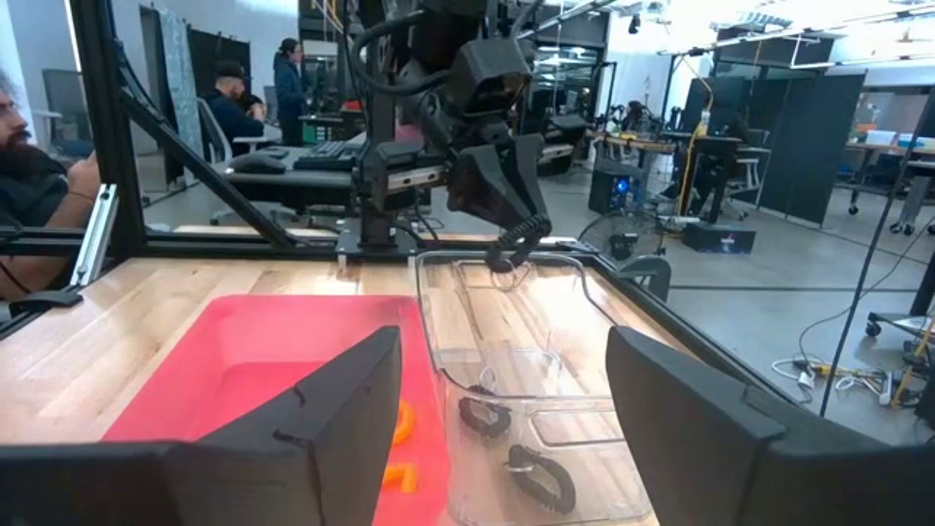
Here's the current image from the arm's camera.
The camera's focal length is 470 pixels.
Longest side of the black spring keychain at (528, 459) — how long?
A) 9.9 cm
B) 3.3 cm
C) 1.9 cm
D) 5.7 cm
D)
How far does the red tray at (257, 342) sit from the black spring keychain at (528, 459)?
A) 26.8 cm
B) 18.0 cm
A)
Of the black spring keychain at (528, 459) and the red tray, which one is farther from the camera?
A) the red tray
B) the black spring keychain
A)
